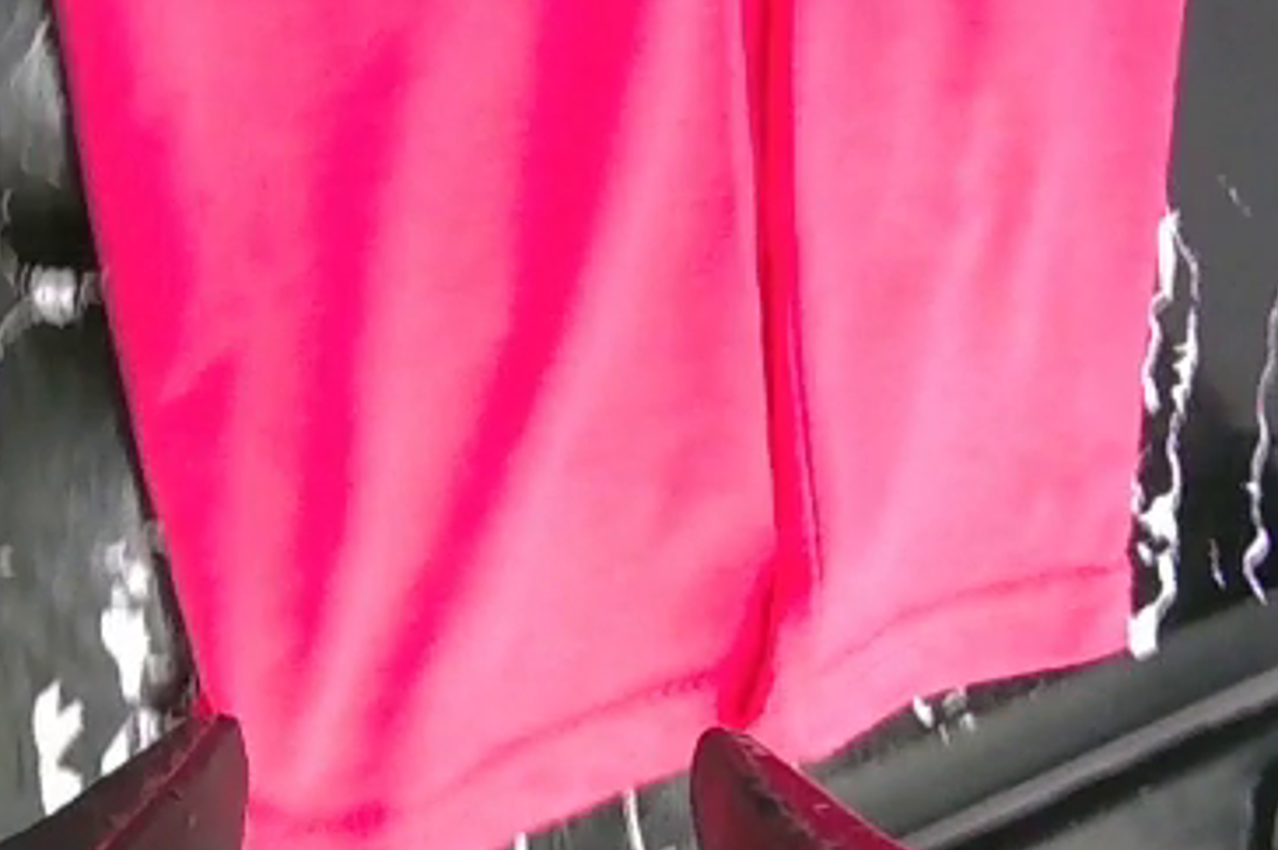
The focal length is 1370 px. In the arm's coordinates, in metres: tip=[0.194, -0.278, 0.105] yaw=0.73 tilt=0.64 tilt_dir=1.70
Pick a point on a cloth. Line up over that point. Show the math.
Cloth: pixel (624, 152)
Spot straight below the gripper: (266, 537)
Error right in the image ≈ 0.063 m
Error up in the image ≈ 0.060 m
Image right, in the arm's axes = (cos(yaw), sin(yaw)) = (cos(0.73), sin(0.73)) = (0.745, 0.667)
Image up, in the arm's axes = (-sin(yaw), cos(yaw)) = (-0.667, 0.745)
Move = error right · image right + error up · image up = 0.063 · (0.745, 0.667) + 0.060 · (-0.667, 0.745) = (0.007, 0.087) m
Target = tip + move = (0.194, -0.278) + (0.007, 0.087) = (0.201, -0.191) m
Length of the move = √(0.007² + 0.087²) = 0.087 m
Lined up already (within 0.02 m)? 0.087 ≥ 0.02, so no
